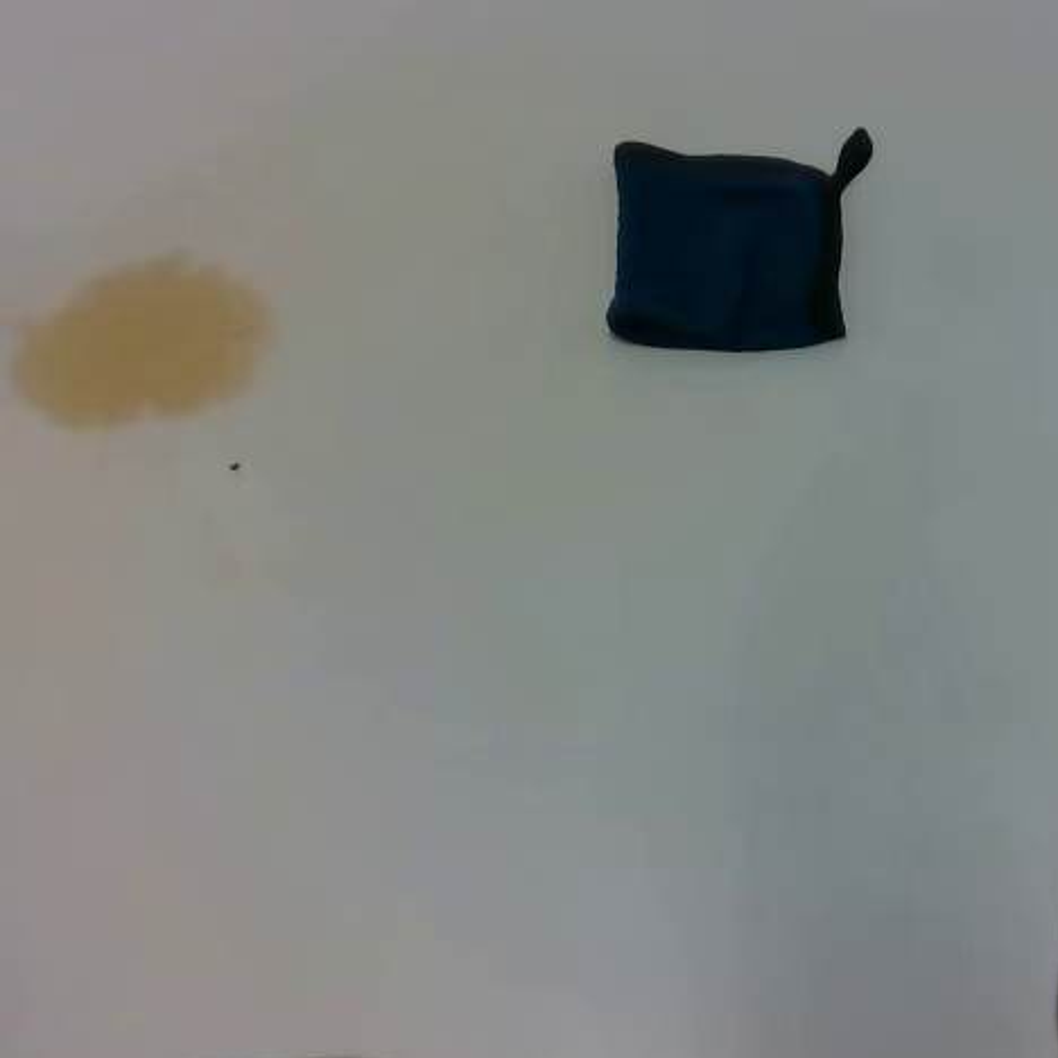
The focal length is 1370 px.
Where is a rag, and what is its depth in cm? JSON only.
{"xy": [724, 252], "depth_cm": 63.1}
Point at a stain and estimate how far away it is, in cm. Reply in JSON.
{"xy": [141, 340], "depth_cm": 61.4}
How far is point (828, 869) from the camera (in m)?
0.481
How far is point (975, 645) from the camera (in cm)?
52.9
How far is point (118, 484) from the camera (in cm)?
57.2
